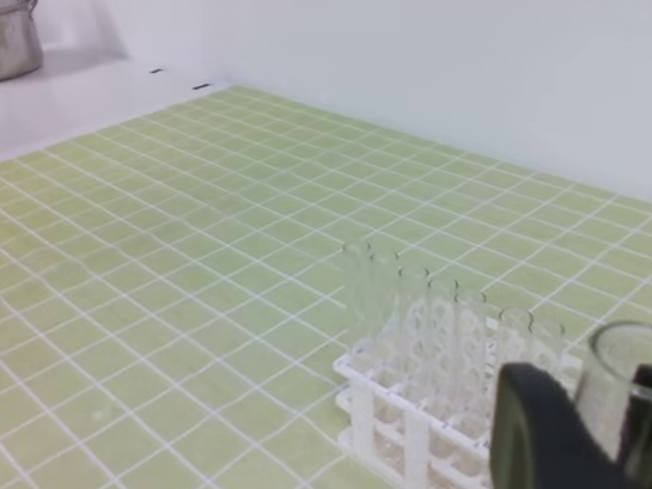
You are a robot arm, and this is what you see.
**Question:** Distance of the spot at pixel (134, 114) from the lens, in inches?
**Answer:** 45.0in

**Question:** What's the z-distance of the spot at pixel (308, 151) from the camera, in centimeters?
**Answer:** 93.8cm

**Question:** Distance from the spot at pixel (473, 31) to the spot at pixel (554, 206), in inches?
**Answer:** 9.3in

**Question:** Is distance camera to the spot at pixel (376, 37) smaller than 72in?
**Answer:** yes

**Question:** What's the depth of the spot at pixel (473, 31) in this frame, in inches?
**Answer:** 33.9in

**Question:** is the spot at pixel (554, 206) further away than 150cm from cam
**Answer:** no

